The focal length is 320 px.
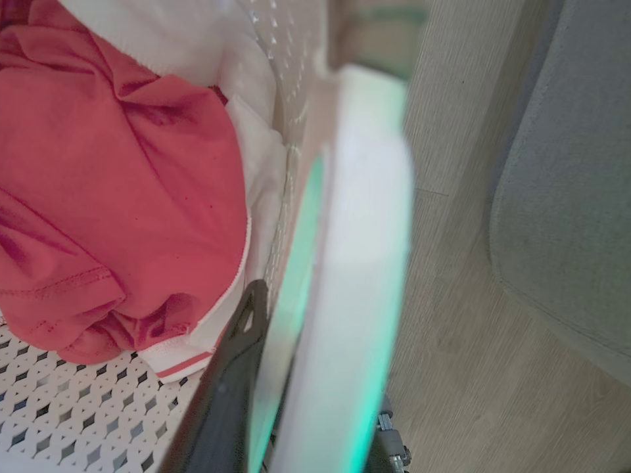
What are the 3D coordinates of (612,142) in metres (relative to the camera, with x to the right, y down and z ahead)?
(0.167, -0.053, 0.199)

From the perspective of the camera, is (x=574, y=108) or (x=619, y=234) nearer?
(x=619, y=234)

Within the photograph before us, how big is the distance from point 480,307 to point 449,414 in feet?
0.574

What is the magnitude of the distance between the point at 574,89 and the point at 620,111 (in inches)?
1.83

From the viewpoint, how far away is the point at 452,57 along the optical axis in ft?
1.252

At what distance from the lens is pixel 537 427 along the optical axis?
521 mm

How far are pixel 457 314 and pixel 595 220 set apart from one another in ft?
0.942

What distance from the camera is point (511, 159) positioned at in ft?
0.907

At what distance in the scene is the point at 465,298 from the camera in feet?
1.483

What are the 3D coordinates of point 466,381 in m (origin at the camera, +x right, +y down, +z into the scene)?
(0.213, 0.207, 0.489)

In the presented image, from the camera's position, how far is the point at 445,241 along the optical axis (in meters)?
0.425

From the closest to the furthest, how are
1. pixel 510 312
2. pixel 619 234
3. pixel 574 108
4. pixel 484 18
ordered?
pixel 619 234 → pixel 574 108 → pixel 484 18 → pixel 510 312

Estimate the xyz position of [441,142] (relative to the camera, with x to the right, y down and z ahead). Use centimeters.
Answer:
(14.6, -11.0, 39.9)

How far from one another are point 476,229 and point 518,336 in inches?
6.77

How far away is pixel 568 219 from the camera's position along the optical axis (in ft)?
0.694

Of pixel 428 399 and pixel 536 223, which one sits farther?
pixel 428 399

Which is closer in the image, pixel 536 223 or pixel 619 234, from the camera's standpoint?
pixel 619 234

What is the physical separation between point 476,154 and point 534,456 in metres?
0.479

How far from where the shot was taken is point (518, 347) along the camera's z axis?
1.572 feet

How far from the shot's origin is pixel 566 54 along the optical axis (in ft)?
0.828

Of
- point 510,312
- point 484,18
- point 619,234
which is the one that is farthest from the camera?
point 510,312

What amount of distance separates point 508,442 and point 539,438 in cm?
5.0

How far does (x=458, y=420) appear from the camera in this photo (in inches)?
19.88
